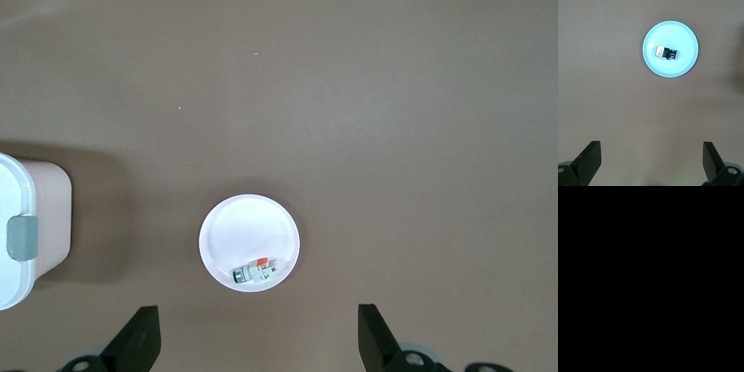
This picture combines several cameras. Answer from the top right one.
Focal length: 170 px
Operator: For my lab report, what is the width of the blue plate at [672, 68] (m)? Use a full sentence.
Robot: The width of the blue plate at [672, 68] is 0.187 m.
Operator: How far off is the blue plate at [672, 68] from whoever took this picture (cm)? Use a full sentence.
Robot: The camera is separated from the blue plate at [672, 68] by 60.4 cm.
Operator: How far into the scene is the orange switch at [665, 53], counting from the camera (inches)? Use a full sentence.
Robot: The orange switch at [665, 53] is at a depth of 22.5 in.
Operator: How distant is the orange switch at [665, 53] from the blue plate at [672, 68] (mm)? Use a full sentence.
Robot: The vector from the blue plate at [672, 68] to the orange switch at [665, 53] has a length of 64 mm.
